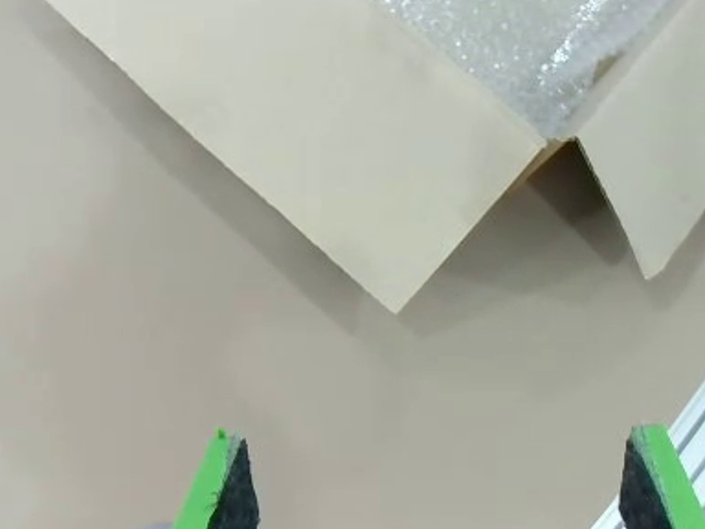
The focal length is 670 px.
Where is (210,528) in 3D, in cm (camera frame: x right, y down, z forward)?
(-2.7, 4.8, 11.4)

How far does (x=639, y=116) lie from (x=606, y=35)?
4.40 inches

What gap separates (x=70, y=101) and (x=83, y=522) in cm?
27.6

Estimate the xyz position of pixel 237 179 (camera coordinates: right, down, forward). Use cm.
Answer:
(-7.2, -5.3, 41.2)

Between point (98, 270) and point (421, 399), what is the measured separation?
0.712 ft

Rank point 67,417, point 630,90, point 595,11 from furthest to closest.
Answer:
point 595,11 → point 67,417 → point 630,90

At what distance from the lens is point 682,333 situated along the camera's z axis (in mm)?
401

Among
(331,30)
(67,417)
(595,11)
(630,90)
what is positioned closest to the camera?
(630,90)

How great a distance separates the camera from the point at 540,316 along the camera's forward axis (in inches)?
15.84

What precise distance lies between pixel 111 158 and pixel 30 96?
8.3 cm

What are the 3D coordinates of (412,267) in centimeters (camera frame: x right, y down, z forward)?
(3.2, 0.2, 36.0)

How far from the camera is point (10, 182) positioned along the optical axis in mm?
409

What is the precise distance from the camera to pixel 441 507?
0.385 metres

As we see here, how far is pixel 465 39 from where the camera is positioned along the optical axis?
41.2 centimetres

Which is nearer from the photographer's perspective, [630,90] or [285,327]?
[630,90]

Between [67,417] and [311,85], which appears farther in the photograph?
[67,417]

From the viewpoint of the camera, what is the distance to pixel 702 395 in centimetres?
54.2

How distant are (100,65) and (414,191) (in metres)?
0.241

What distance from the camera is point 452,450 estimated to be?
0.390 meters

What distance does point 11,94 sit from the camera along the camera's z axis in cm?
41.8

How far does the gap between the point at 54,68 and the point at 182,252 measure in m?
0.166

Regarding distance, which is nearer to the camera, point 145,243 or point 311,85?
point 311,85

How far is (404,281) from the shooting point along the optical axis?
0.365 metres
